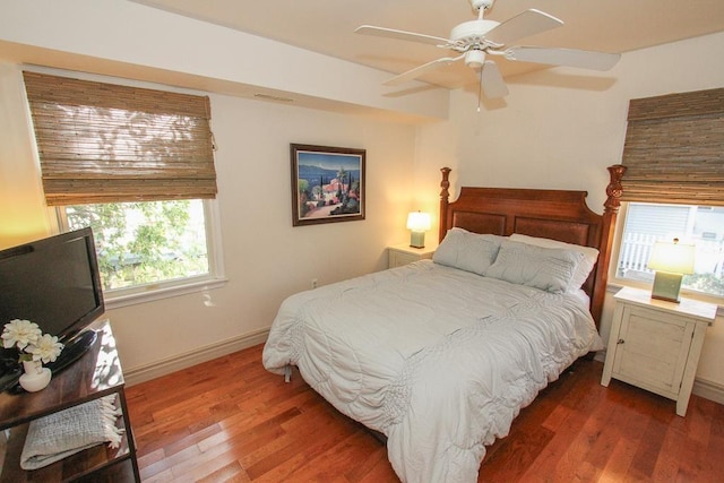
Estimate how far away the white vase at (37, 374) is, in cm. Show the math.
Edges: (19, 377), (51, 377)
Real size ≈ 13.2 cm
Size in pixels = 51 - 19 = 32 px
Focal length ≈ 330 px
Depth = focal length * real size / size in pixels = 330 * 13.2 / 32 = 136.1 cm
